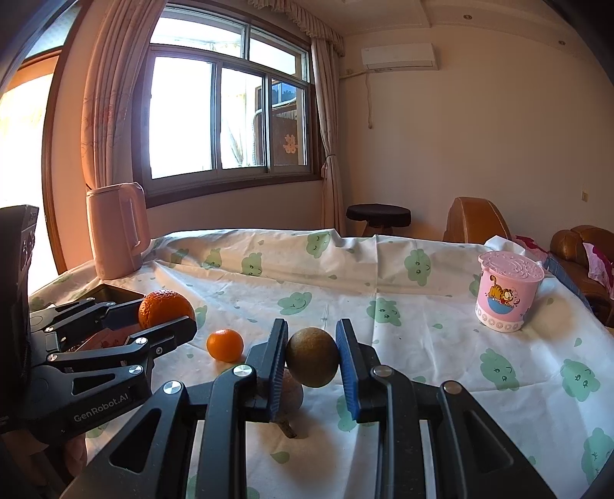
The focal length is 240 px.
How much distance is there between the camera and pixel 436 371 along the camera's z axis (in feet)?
0.626

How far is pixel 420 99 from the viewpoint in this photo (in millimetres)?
1732

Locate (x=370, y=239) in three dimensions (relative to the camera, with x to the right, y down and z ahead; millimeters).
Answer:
(109, -44, 409)

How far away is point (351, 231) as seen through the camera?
253.4 cm

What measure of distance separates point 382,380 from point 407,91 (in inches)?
104.67

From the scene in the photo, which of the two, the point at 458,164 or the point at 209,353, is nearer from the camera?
the point at 209,353

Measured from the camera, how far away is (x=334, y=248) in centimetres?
39.4

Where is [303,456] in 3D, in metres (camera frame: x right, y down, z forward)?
(-0.004, 0.137, 0.127)

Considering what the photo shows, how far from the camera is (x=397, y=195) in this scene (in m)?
2.261

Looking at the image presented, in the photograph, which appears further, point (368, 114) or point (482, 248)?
point (368, 114)

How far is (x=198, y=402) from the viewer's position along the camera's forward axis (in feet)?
0.206

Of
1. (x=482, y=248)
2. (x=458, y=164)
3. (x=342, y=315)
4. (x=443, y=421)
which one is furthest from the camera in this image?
(x=458, y=164)

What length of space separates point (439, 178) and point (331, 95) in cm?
136.8

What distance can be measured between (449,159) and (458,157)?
0.327 ft

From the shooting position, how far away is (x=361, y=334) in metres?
0.255

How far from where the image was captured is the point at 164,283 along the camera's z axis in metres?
0.386

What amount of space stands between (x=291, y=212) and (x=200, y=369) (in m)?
1.937
